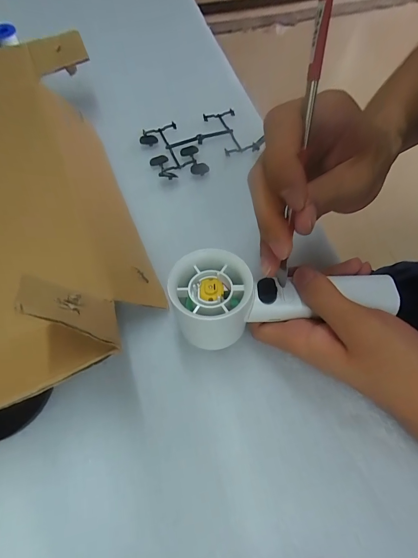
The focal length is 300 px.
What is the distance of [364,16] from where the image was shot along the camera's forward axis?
2.22 m

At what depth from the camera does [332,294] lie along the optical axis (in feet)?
0.59

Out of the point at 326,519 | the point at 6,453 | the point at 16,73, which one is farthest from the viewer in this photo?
the point at 16,73

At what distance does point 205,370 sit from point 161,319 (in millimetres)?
53

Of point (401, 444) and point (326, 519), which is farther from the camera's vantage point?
point (401, 444)

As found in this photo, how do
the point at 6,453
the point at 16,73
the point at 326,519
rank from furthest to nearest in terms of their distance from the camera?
1. the point at 16,73
2. the point at 6,453
3. the point at 326,519

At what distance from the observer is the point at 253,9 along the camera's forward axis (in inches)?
90.97

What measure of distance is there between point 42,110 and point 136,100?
0.13 m

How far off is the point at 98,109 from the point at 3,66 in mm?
110

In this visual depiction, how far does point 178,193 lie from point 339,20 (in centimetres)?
252.7

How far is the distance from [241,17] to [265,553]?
110.71 inches

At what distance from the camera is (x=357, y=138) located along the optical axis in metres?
0.18

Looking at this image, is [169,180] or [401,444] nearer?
[401,444]

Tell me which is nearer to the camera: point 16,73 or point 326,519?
point 326,519

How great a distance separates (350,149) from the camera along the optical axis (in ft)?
0.59

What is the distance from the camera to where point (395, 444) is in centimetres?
19.2

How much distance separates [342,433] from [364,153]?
18.5cm

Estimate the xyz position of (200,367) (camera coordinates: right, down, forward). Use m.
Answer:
(-0.006, 0.072, 0.221)

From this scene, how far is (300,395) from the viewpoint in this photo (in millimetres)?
213

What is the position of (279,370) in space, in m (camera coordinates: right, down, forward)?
(0.056, 0.074, 0.220)

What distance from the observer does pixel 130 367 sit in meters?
0.21

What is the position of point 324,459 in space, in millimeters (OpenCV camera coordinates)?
(83, 131, 189)

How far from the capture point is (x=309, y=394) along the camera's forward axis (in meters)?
0.21
